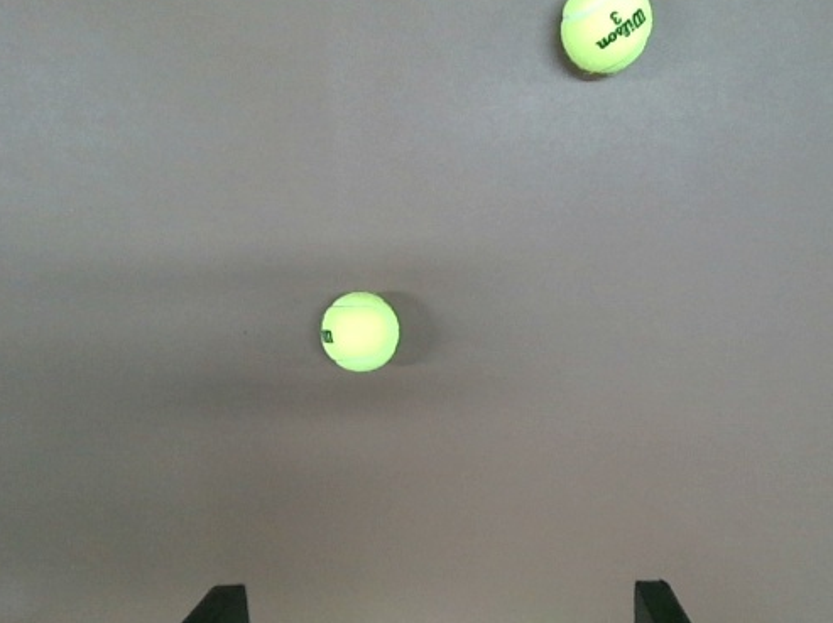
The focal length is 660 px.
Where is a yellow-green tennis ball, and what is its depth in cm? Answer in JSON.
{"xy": [607, 19], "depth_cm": 47.4}
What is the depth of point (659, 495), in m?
0.649
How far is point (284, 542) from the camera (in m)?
0.663
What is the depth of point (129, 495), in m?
0.648
